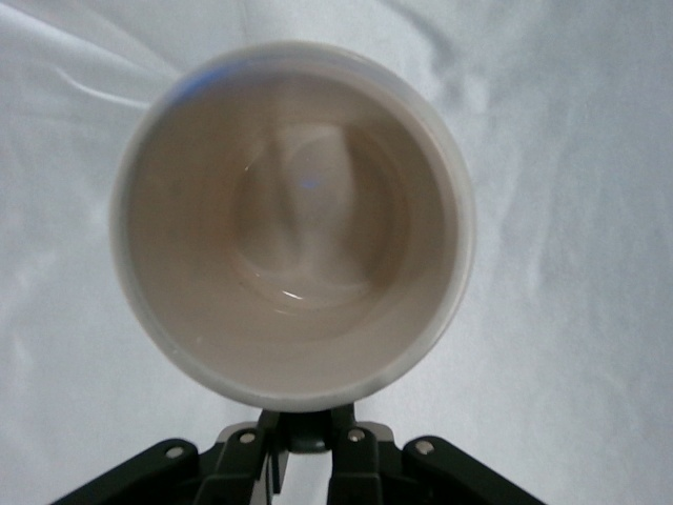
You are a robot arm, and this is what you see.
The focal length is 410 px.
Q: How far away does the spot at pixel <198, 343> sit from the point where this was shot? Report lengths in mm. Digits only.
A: 116
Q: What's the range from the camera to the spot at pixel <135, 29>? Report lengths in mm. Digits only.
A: 246
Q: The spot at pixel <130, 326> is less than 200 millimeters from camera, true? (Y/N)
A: N
